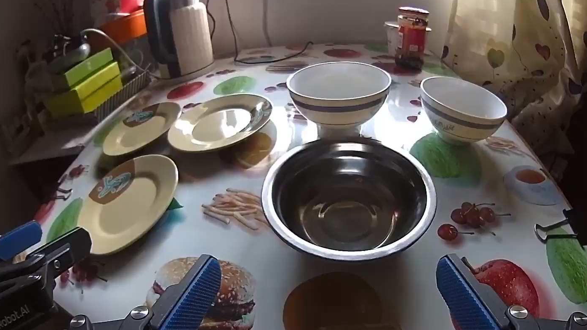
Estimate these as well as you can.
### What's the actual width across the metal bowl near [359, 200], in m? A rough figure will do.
About 0.12 m.

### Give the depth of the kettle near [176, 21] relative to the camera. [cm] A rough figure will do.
About 41 cm.

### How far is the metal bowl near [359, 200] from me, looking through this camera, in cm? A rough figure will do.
About 22 cm.

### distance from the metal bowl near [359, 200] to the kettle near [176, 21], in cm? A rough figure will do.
About 54 cm.

